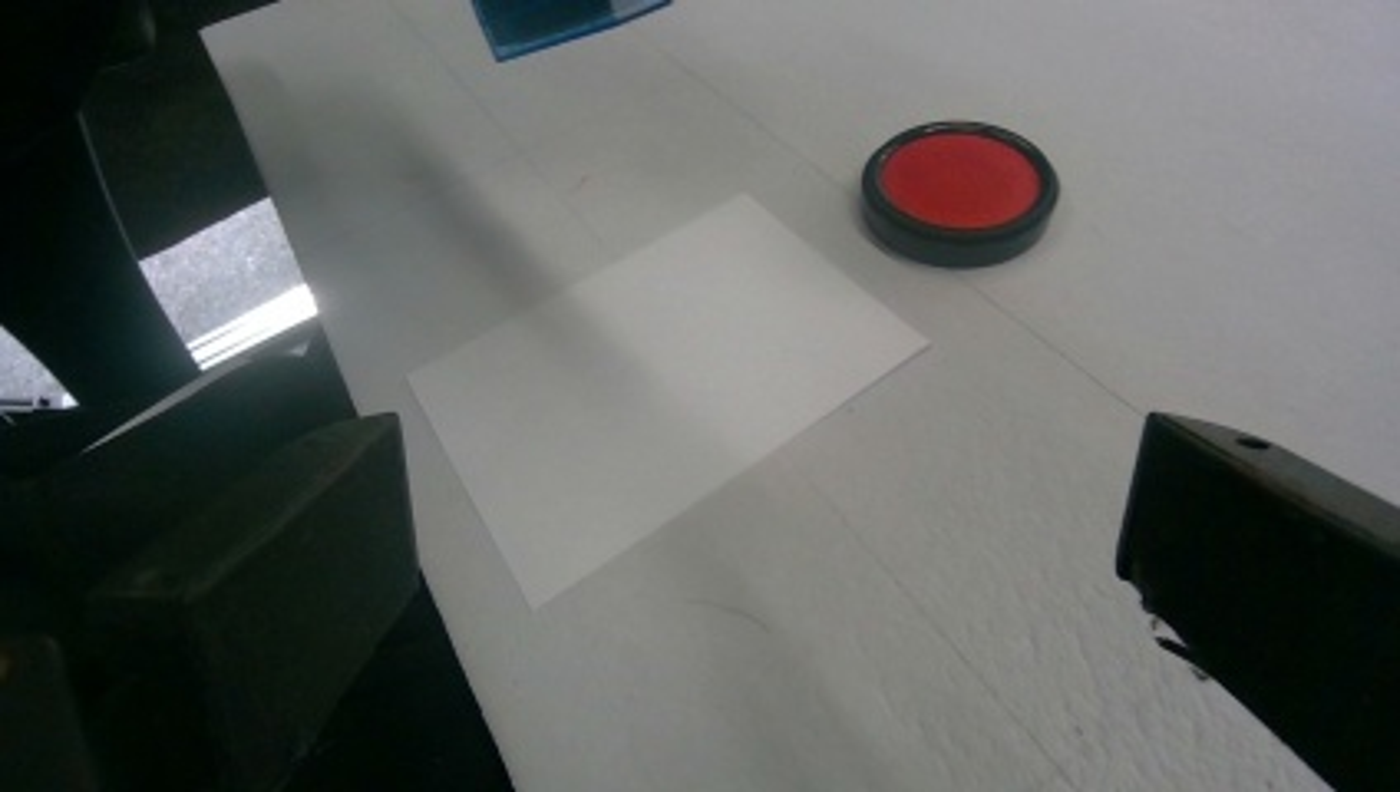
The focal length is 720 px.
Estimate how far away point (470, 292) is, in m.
0.275
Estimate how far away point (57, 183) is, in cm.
34.6
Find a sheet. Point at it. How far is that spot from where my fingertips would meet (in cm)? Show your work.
Where the fingertips would meet: pixel (755, 436), depth ≈ 11.2 cm
Sheet: pixel (662, 381), depth ≈ 23.9 cm
Ahead = object depth - fingertip depth = 23.9 - 11.2 = 12.7 cm
Right of the fingertips ≈ -2.1 cm
Down from the fingertips ≈ -1.1 cm
Straight-line distance = sqrt(ahead^2 + right^2 + down^2) = sqrt(12.7^2 + (-2.1)^2 + (-1.1)^2) = 12.9 cm
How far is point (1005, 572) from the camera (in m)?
0.188
